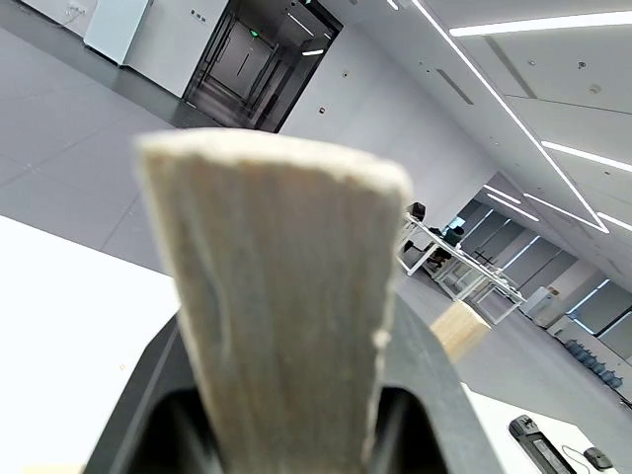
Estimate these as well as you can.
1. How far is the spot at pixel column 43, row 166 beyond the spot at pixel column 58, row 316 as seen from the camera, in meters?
1.288 meters
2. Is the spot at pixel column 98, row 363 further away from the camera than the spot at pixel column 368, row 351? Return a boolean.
True
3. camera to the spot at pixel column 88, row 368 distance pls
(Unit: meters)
0.267 meters
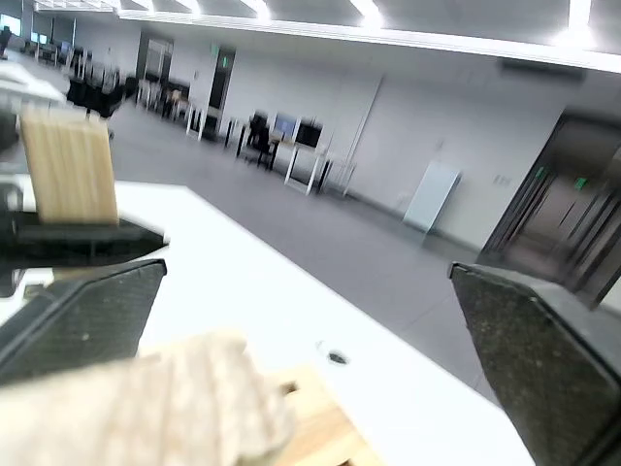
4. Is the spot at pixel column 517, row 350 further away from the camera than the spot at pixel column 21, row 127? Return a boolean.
False
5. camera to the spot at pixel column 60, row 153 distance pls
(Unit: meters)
0.174 meters
